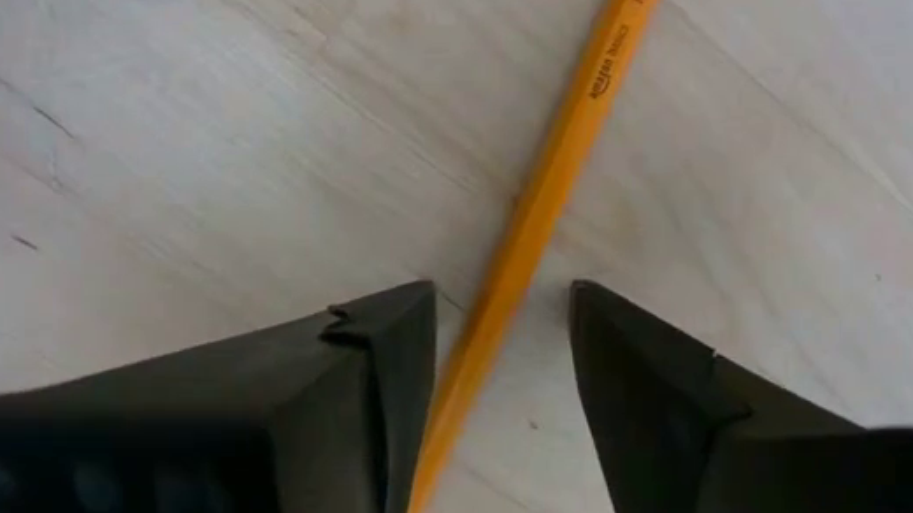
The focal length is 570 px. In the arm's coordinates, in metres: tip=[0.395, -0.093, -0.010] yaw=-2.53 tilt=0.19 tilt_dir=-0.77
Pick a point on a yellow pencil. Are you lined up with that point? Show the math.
Yellow pencil: at (560, 183)
Going straight down, the gripper lands at: (503, 315)
Error right in the image: about 0.009 m
Error up in the image: about 0.025 m
Image right, in the arm's axes = (cos(yaw), sin(yaw)) = (cos(-2.53), sin(-2.53)) = (-0.819, -0.574)
Image up, in the arm's axes = (-sin(yaw), cos(yaw)) = (0.574, -0.819)
Move = error right * image right + error up * image up = 0.009 * (-0.819, -0.574) + 0.025 * (0.574, -0.819) = (0.007, -0.026) m
Goal = tip + move = (0.395, -0.093) + (0.007, -0.026) = (0.402, -0.119) m
Distance to move = sqrt(0.007^2 + (-0.026)^2) = 0.027 m
Lined up (within 0.02 m)? 0.027 >= 0.02, so no
